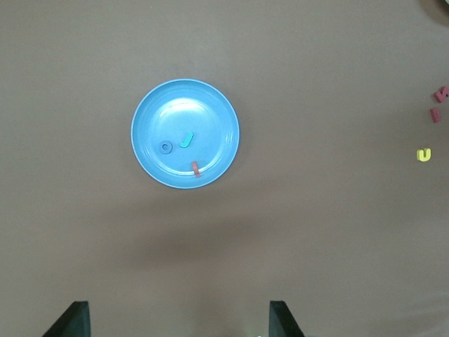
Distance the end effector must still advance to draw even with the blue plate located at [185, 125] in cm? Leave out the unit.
42.3
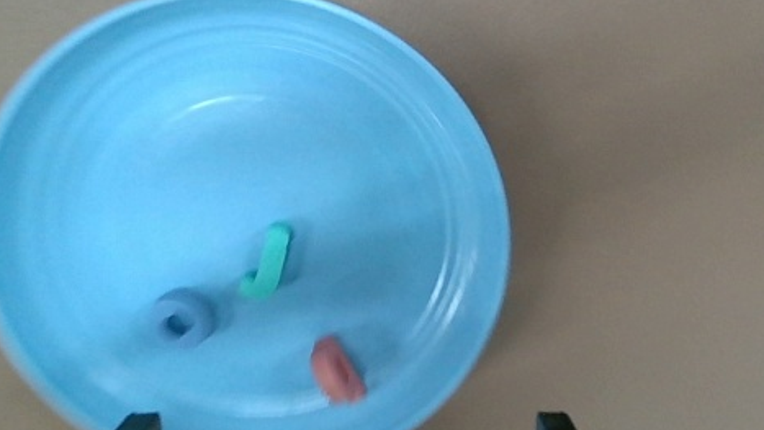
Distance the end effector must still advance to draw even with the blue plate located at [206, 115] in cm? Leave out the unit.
8.5
